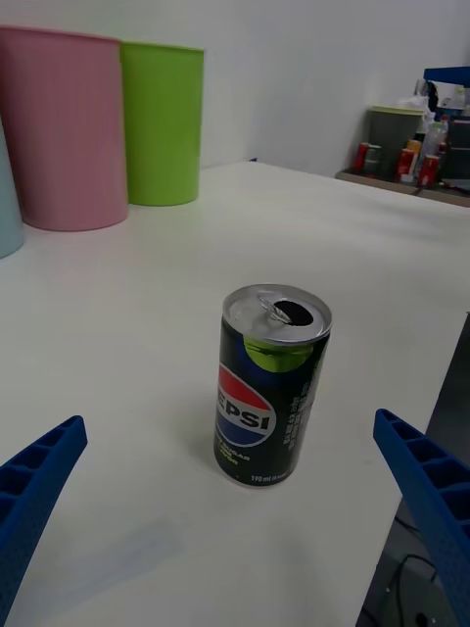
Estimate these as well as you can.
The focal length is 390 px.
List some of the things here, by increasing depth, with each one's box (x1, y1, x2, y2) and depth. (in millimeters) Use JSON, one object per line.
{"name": "black pepsi can", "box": [214, 284, 332, 486], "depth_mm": 167}
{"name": "pink plastic bin", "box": [0, 27, 128, 231], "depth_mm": 429}
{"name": "green plastic bin", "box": [121, 43, 204, 206], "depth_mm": 536}
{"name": "red can", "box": [417, 155, 440, 187], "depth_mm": 1489}
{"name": "red can", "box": [396, 149, 415, 178], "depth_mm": 1531}
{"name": "red can", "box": [353, 142, 369, 171], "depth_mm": 1550}
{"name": "clear plastic bottle", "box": [441, 115, 449, 144], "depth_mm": 1651}

